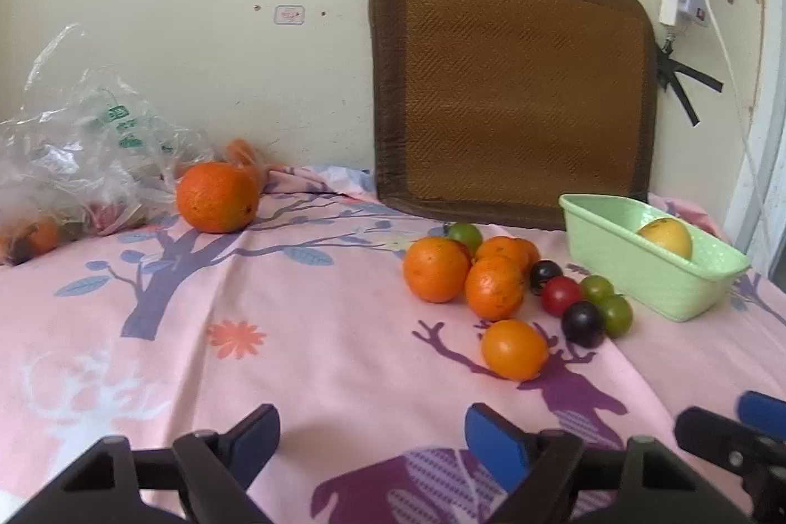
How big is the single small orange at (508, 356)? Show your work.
Actual size ≈ 3.0 cm
Edges: (497, 374), (530, 325)
Size in pixels = √((530 - 497)² + (374 - 325)²) = 59 px
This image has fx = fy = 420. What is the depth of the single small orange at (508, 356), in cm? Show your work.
Distance from the camera = focal length × actual size / size in pixels = 420 × 3.0 / 59 = 21.4 cm
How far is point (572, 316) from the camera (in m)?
0.23
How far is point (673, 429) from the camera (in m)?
0.16
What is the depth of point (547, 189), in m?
0.49
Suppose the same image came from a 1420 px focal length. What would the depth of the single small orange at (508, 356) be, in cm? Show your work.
Distance from the camera = focal length × actual size / size in pixels = 1420 × 3.0 / 59 = 72.2 cm
